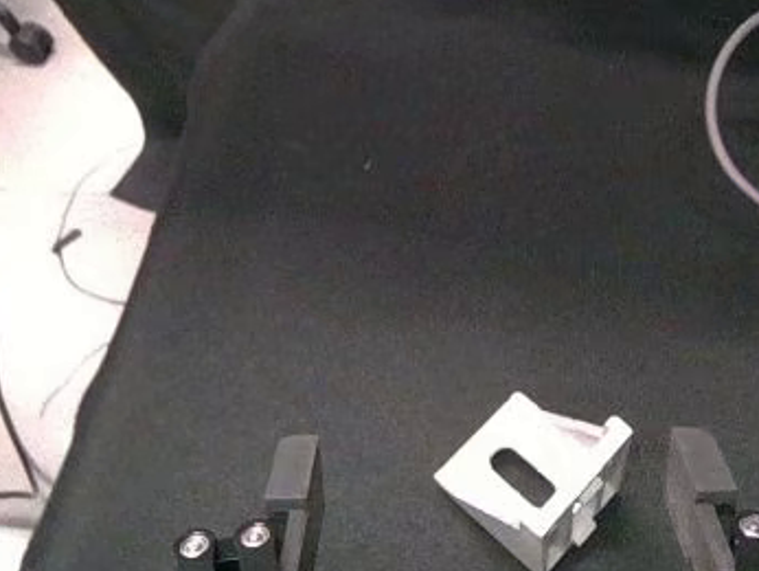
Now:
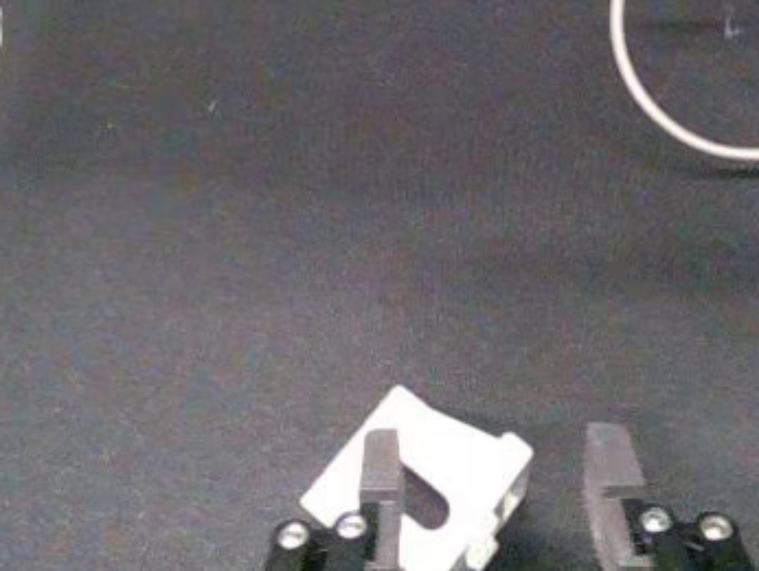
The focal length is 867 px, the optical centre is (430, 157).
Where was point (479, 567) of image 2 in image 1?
[579, 542]
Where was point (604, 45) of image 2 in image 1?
[698, 131]
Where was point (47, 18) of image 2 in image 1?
[236, 90]
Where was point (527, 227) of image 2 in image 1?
[626, 276]
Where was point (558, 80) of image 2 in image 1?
[656, 160]
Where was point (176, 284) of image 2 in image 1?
[335, 302]
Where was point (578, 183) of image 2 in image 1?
[670, 244]
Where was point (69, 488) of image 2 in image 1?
[245, 454]
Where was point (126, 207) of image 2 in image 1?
[296, 240]
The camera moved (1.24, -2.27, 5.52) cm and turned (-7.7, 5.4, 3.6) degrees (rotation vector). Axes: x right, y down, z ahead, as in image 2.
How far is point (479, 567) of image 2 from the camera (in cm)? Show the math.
Same point in image 1: (579, 542)
Lens distortion: small
Corrected for the turn = (579, 542) rotated by (7.7, -5.4, -3.6) degrees = (510, 399)
Shift in y = 399 - 567 = -168 px
Pixels from centre = 399 - 157 = 242 px
Depth = (focal length * move down - pixels from centre * move ahead) / shift = (867 * (-2.27) - 242 * 5.52) / (-168) = (-1968.09 - 1335.84) / (-168) = -3303.93 / (-168) = 19.7 cm
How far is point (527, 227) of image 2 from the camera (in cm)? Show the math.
Same point in image 1: (626, 276)
Lens distortion: small
Corrected for the turn = (626, 276) rotated by (7.7, -5.4, -3.6) degrees = (544, 148)
Shift in y = 148 - 227 = -79 px
Pixels from centre = 148 - 157 = -9 px
Depth = (focal length * move down - pixels from centre * move ahead) / shift = (867 * (-2.27) - (-9) * 5.52) / (-79) = (-1968.09 - (-49.68)) / (-79) = -1918.41 / (-79) = 24.3 cm
